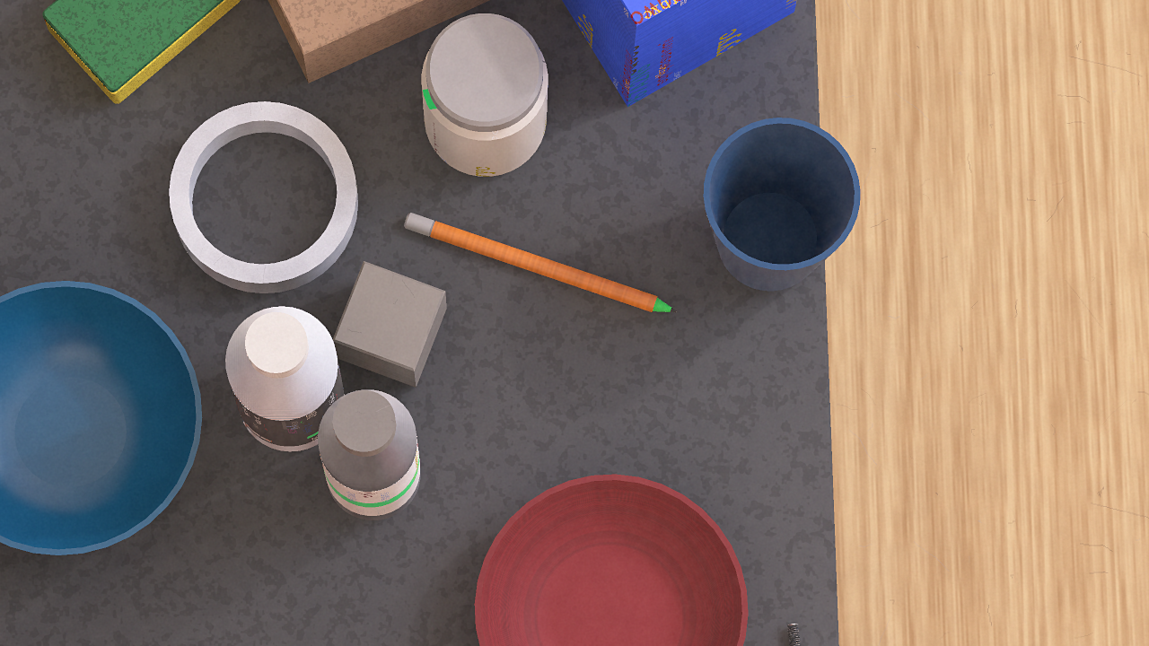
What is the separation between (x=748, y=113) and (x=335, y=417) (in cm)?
31.7

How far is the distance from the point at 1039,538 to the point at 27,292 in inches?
39.01

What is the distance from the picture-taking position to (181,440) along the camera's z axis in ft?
6.970

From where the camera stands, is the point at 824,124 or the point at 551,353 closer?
the point at 551,353

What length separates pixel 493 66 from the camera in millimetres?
2092

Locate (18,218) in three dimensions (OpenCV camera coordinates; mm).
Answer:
(-288, -54, 2176)

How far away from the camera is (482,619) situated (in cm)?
210.4

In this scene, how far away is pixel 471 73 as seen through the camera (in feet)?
6.862

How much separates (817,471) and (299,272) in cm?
28.4

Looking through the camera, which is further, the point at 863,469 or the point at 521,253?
the point at 863,469

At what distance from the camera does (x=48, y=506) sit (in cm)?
213.7

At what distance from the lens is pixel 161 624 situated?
213.3cm

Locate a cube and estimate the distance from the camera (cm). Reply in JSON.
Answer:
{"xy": [390, 324], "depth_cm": 212.2}

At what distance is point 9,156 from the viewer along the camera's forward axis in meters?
2.182

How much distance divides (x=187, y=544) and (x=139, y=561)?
0.026m

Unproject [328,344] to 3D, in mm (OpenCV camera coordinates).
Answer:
(-121, 11, 2056)

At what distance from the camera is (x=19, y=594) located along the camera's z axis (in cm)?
213.5
